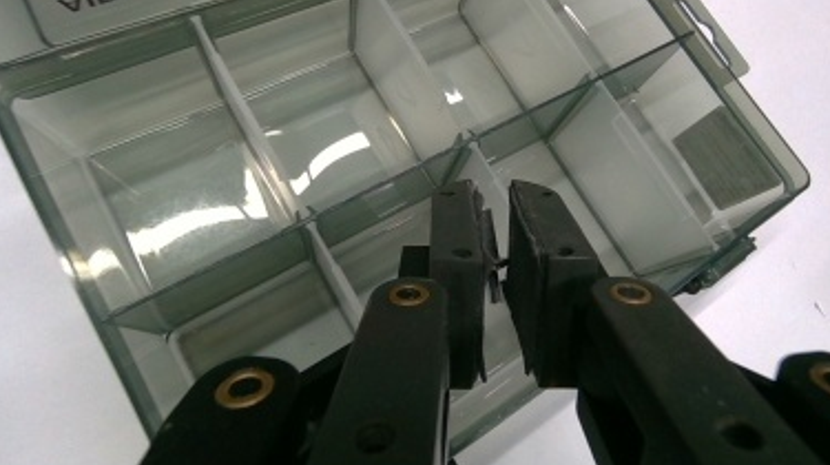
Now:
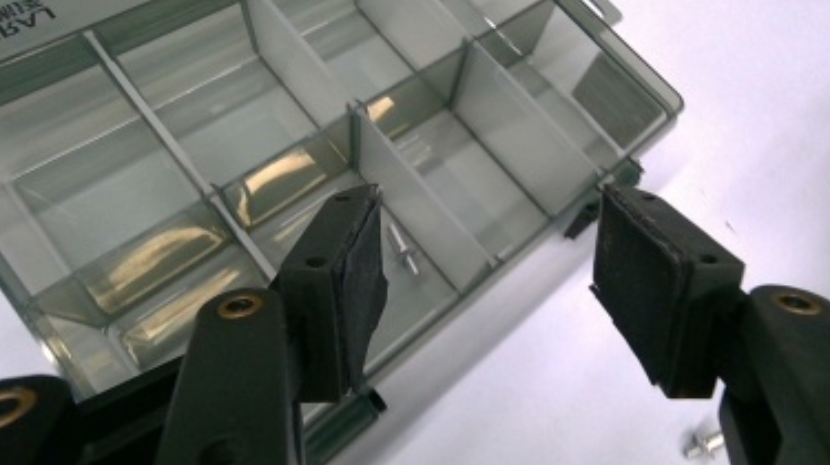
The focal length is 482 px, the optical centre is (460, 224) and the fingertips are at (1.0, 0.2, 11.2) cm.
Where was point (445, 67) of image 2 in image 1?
[560, 102]
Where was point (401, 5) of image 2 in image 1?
[516, 22]
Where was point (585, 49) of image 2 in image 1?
[700, 97]
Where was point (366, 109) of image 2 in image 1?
[478, 142]
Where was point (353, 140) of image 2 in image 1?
[451, 171]
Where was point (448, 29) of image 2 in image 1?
[567, 60]
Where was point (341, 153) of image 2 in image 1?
[433, 183]
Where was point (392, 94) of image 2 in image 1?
[503, 127]
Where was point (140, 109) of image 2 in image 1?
[229, 98]
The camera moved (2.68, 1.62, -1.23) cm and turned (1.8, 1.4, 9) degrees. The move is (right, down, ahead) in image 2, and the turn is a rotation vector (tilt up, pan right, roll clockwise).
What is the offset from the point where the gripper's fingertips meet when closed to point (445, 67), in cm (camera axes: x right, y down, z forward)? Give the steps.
Same point in image 1: (560, 102)
Lens distortion: small
With the camera's turn undone = (560, 102) rotated by (-1.8, -1.4, -9) degrees = (528, 105)
Parallax in x = 528 - 445 = 83 px
Pixels from centre = 528 - 460 = 68 px
Depth = (focal length * move right - pixels from centre * move ahead) / parallax = (482 * 2.68 - 68 * (-1.23)) / 83 = (1291.76 - (-83.64)) / 83 = 1375.4 / 83 = 16.6 cm
Right of the camera = (x - centre x) * depth / focal length = (445 - 460) * 16.6 / 482 = -0.5 cm
Down from the camera = (y - centre y) * depth / focal length = (67 - 224) * 16.6 / 482 = -5.4 cm
Offset = (right, down, depth) - fingertips = (-0.5, -5.4, 16.6) - (1.0, 0.2, 11.2) = (-1.5, -5.6, 5.4) cm
Would the fingertips close on that exact spot? no
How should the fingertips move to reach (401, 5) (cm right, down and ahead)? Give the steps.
Same point in image 1: (516, 22)
Lens distortion: small
With the camera's turn undone = (516, 22) rotated by (-1.8, -1.4, -9) degrees = (473, 35)
Parallax in x = 473 - 401 = 72 px
Pixels from centre = 473 - 460 = 13 px
Depth = (focal length * move right - pixels from centre * move ahead) / parallax = (482 * 2.68 - 13 * (-1.23)) / 72 = (1291.76 - (-15.99)) / 72 = 1307.75 / 72 = 18.2 cm
Right of the camera = (x - centre x) * depth / focal length = (401 - 460) * 18.2 / 482 = -2.2 cm
Down from the camera = (y - centre y) * depth / focal length = (5 - 224) * 18.2 / 482 = -8.3 cm
Offset = (right, down, depth) - fingertips = (-2.2, -8.3, 18.2) - (1.0, 0.2, 11.2) = (-3.2, -8.5, 7.0) cm
Would the fingertips close on that exact spot? no
